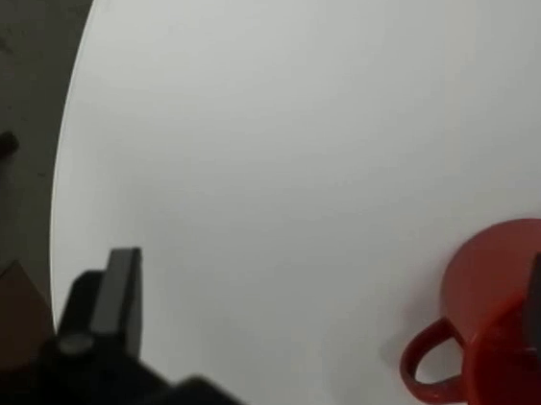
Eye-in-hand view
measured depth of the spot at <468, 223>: 14.8 in.
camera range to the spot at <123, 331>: 4.8 in.
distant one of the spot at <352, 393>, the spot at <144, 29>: The spot at <352, 393>.
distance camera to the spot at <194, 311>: 15.8 in.
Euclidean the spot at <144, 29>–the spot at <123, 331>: 10.2 in.
